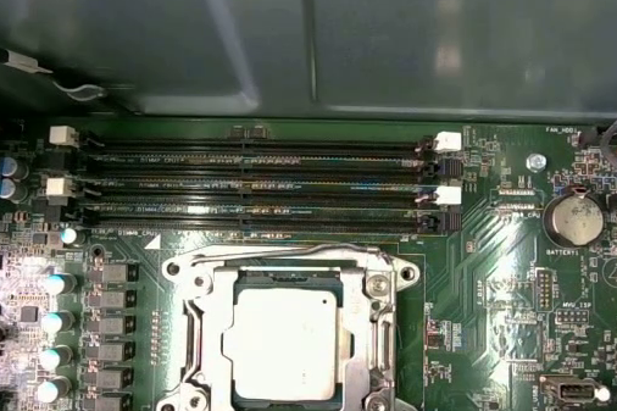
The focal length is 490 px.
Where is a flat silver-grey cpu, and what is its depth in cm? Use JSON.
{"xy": [284, 344], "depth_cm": 18.5}
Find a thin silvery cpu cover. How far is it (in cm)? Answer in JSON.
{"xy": [374, 344], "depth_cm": 18.6}
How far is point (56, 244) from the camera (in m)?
0.195
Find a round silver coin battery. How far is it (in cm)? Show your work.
Pixel: (572, 218)
Opposite edges: (553, 241), (595, 199)
Apparent size = sqrt((595 - 553)^2 + (241 - 199)^2) = 59 px
Real size ≈ 2.3 cm
Distance from the camera = focal length * real size / apparent size = 490 * 2.3 / 59 = 19.1 cm
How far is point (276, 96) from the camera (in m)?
0.181
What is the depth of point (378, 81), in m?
0.166
